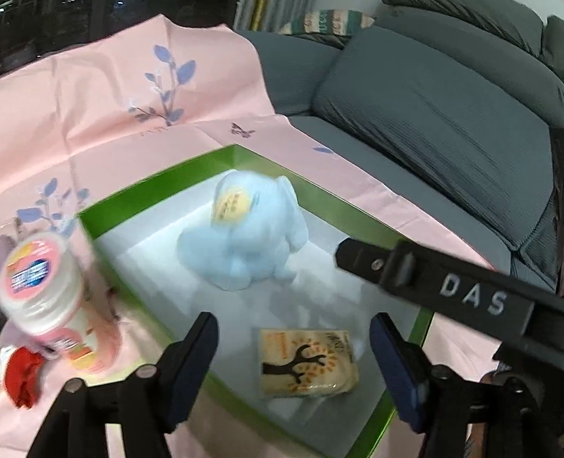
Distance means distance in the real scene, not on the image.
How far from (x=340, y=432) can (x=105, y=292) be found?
231mm

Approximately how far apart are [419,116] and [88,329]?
0.682m

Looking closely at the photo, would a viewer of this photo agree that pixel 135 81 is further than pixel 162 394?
Yes

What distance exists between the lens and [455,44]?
0.513 m

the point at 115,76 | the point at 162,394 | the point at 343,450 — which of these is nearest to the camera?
the point at 162,394

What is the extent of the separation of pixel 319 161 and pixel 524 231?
504 mm

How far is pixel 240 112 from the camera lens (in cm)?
57.1

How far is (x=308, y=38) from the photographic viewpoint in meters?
0.771

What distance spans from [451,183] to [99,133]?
28.09 inches

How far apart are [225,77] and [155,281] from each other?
47.4 centimetres

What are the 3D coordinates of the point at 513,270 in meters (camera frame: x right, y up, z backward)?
(0.522, -0.083, -0.448)

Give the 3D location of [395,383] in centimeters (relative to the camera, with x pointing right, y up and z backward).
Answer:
(3.6, -4.9, -7.2)

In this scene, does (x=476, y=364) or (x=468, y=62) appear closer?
(x=476, y=364)

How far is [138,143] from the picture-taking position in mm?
420

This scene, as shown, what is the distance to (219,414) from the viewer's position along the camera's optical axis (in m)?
0.159

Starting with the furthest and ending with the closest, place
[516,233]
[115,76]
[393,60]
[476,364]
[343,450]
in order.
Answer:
1. [393,60]
2. [516,233]
3. [115,76]
4. [476,364]
5. [343,450]

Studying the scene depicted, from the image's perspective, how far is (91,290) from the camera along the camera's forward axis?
20.8cm

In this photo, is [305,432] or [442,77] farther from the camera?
[442,77]

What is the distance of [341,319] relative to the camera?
241 millimetres

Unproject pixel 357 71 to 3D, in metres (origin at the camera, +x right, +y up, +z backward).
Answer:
(0.199, 0.438, -0.641)

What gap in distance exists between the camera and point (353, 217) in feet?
0.810

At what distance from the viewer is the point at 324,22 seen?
73.4 centimetres

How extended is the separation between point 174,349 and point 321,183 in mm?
388
